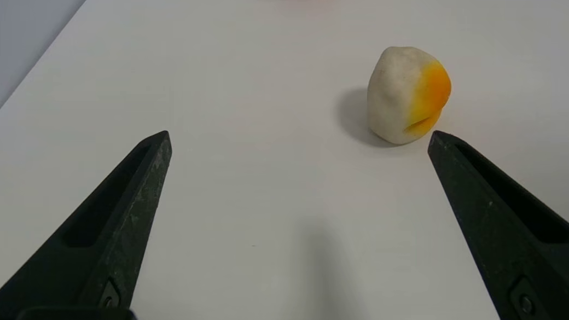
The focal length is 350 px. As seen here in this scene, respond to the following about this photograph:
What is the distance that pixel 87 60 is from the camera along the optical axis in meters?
0.357

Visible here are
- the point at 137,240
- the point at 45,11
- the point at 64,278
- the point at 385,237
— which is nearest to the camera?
the point at 64,278

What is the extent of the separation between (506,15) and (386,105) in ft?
0.757

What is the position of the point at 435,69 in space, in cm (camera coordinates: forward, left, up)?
(22.3, -9.5, 5.7)

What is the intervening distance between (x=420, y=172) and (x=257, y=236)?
109 millimetres

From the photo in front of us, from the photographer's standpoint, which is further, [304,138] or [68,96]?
[68,96]

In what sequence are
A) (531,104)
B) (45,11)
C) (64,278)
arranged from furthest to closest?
(45,11) > (531,104) > (64,278)

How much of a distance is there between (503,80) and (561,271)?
25.5cm

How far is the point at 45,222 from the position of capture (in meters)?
0.220

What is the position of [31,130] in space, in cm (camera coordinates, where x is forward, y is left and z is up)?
(28.5, 21.3, 2.5)

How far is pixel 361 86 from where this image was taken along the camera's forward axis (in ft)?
0.951

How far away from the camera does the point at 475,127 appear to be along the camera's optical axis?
0.813 ft

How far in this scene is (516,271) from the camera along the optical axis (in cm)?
8.2

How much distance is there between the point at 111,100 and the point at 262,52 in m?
0.146

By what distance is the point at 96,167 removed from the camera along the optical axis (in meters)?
0.251

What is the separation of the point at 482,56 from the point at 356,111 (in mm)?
131

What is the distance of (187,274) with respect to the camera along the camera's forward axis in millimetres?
189

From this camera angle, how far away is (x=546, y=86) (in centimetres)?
27.2

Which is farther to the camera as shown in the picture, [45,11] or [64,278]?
[45,11]

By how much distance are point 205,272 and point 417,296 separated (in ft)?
0.354

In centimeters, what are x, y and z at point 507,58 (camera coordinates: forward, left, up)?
(30.0, -18.8, 8.6)

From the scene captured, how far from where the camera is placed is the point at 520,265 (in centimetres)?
8.0

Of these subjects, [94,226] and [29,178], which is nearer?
[94,226]
